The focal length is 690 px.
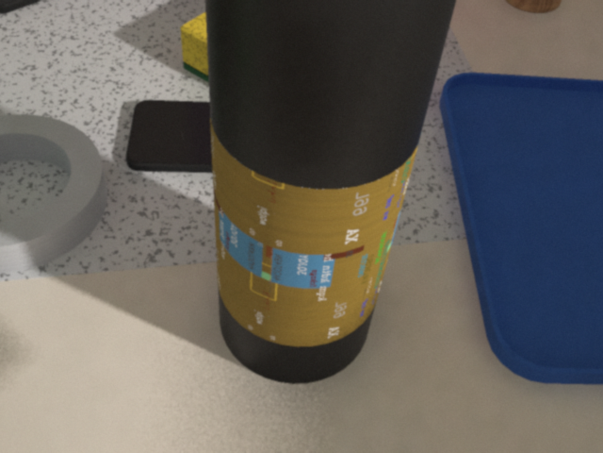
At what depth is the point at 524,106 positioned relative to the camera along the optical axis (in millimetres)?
540

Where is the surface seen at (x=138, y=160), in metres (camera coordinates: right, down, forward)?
(-0.109, -0.044, 0.464)

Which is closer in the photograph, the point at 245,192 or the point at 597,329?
the point at 245,192

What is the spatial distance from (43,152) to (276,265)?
23.9 centimetres

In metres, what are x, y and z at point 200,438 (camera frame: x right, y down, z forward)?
(-0.052, 0.108, 0.352)

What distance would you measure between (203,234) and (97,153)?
8.6cm

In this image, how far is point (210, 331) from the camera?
393mm

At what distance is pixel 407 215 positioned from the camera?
1.508 ft

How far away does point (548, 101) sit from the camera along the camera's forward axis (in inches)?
21.48

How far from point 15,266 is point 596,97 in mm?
453

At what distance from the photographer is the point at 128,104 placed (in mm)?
512

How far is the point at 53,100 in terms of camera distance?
0.51 m

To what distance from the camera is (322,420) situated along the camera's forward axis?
1.189 feet

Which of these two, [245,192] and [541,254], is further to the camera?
[541,254]

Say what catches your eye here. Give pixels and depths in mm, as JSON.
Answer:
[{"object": "tray", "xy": [594, 226], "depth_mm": 461}]

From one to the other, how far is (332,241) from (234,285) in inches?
2.75

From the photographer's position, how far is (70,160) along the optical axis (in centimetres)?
43.8
